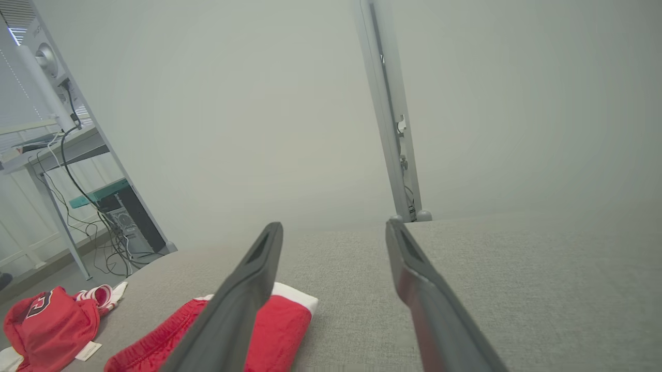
How far does the camera sit from the spot at <216, 22>?
A: 44.3 cm
B: 62.2 cm
B

How far does the camera sit from the spot at <400, 206>?
A: 8.5 cm
B: 71.0 cm
C: 35.0 cm
D: 17.2 cm
B

How far does the camera sit from the spot at <126, 270>?
A: 151.2 cm
B: 70.6 cm
C: 103.3 cm
A

How far does the camera sit from the spot at <475, 304>?
A: 23.6 cm
B: 34.0 cm
A

How far does the camera sit from the spot at <510, 248>?
A: 57.7 cm
B: 29.6 cm
B

